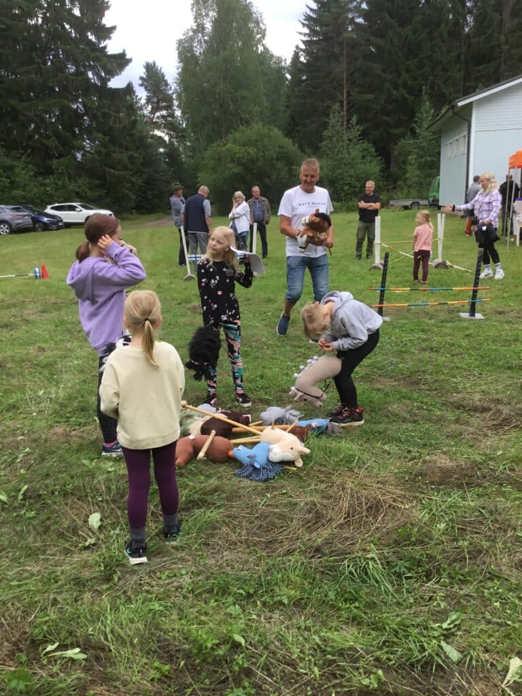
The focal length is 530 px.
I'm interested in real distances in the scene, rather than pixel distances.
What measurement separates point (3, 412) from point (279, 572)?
323 cm

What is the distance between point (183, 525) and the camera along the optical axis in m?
2.94

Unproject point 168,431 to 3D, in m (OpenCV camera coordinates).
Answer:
(-0.46, 0.42, 2.64)

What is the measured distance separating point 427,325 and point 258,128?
29862 millimetres

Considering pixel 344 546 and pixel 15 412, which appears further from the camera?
pixel 15 412

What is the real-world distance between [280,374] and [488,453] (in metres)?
2.33

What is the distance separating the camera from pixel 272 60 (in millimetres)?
49281

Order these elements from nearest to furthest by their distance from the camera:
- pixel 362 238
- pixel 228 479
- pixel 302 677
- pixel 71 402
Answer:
pixel 302 677
pixel 228 479
pixel 71 402
pixel 362 238

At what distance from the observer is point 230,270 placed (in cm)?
438

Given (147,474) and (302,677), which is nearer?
(302,677)

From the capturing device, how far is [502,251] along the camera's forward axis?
1298 cm

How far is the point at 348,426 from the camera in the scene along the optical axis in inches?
164

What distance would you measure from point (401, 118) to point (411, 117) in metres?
0.79

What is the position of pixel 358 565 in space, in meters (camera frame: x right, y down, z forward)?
(0.47, 1.05, 2.56)

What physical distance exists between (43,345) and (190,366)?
130 inches

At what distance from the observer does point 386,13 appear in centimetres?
3834

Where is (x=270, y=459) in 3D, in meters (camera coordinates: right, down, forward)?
(0.06, 0.73, 3.45)

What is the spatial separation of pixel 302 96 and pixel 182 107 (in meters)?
10.8

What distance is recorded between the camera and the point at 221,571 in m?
2.57

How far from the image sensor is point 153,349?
2.57 m

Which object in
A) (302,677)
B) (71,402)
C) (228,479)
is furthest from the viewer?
(71,402)

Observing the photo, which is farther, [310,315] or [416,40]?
[416,40]

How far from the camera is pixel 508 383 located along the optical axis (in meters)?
4.82
